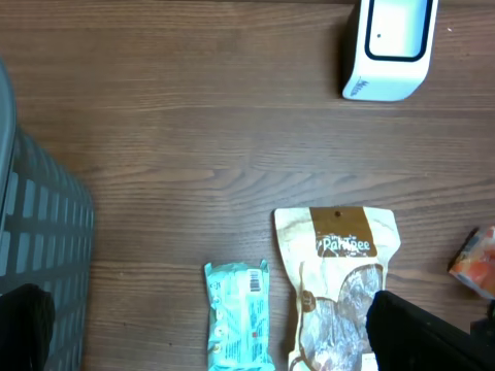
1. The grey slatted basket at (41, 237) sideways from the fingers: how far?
left 12.1 centimetres
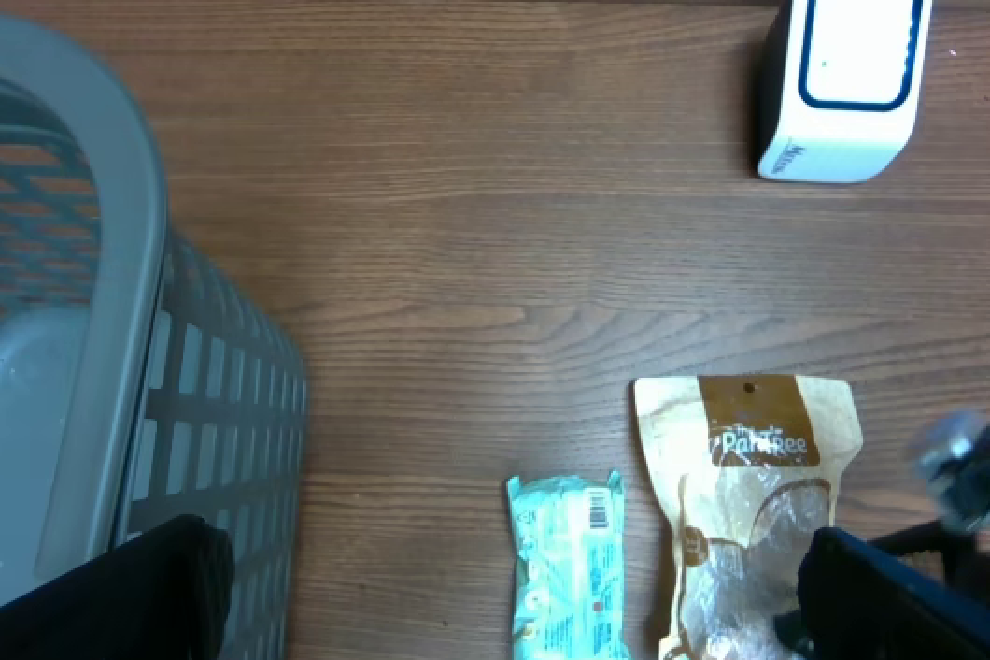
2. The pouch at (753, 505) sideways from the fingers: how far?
right 15.3 centimetres
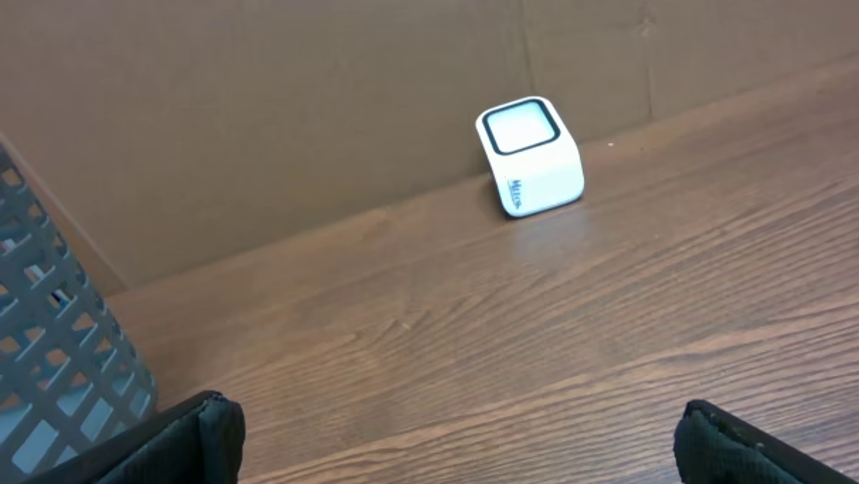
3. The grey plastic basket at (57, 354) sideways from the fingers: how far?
left 23.4 centimetres
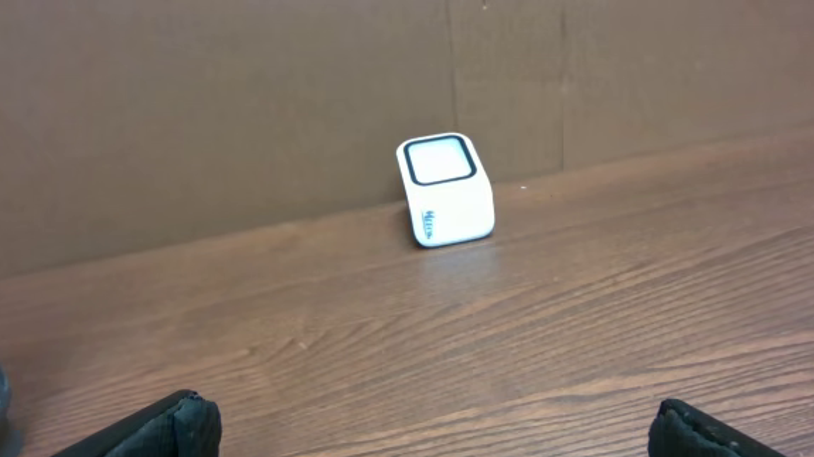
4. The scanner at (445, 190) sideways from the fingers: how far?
right 1.6 centimetres
